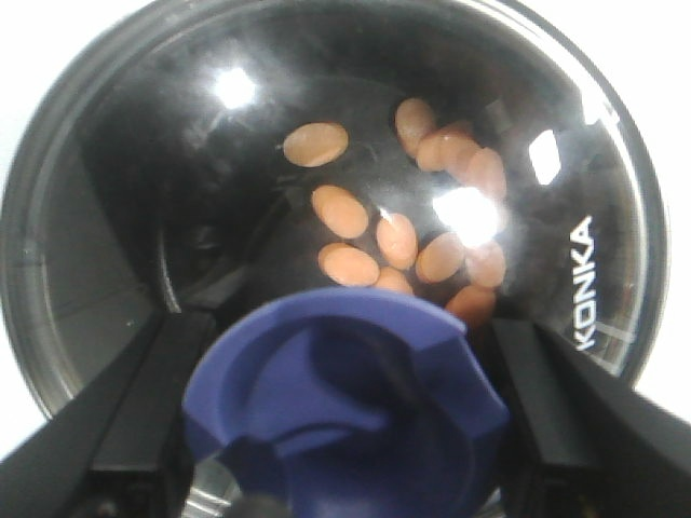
* **depth of pixel (258, 296):** 22.6 cm
* **pixel (57, 54) camera distance:** 22.2 cm
* **camera range gap pixel (117, 128) over pixel (313, 481):** 5.1 cm
* **pixel (301, 307) depth value:** 7.9 cm
* **range to pixel (353, 479):** 9.3 cm
* **camera range to pixel (37, 314):** 14.5 cm
